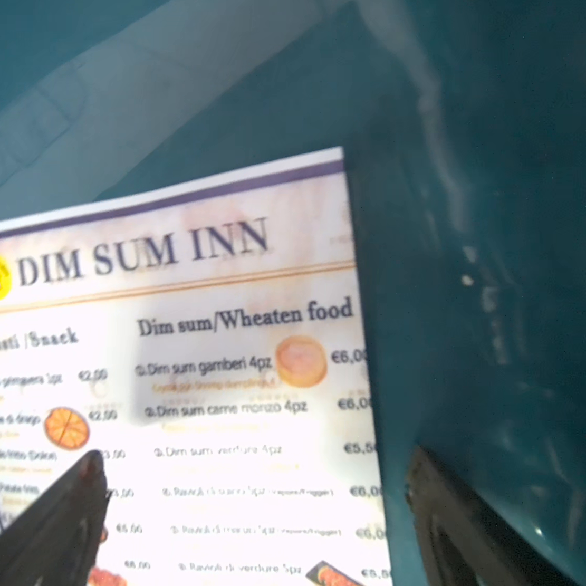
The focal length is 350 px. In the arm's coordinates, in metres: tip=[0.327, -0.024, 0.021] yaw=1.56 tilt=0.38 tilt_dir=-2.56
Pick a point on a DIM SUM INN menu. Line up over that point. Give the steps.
DIM SUM INN menu: pixel (144, 327)
Spot straight below the gripper: (261, 459)
Gap right in the image ≈ -0.034 m
Gap up in the image ≈ 0.034 m
Image right, in the arm's axes = (cos(yaw), sin(yaw)) = (cos(1.56), sin(1.56)) = (0.011, 1.000)
Image up, in the arm's axes = (-sin(yaw), cos(yaw)) = (-1.000, 0.011)
Move = gap right × image right + gap up × image up = -0.034 × (0.011, 1.000) + 0.034 × (-1.000, 0.011) = (-0.034, -0.034) m
Goal = tip + move = (0.327, -0.024) + (-0.034, -0.034) = (0.293, -0.058) m
Distance to move = √((-0.034)² + (-0.034)²) = 0.048 m
Lined up already (within 0.02 m)? 0.048 ≥ 0.02, so no
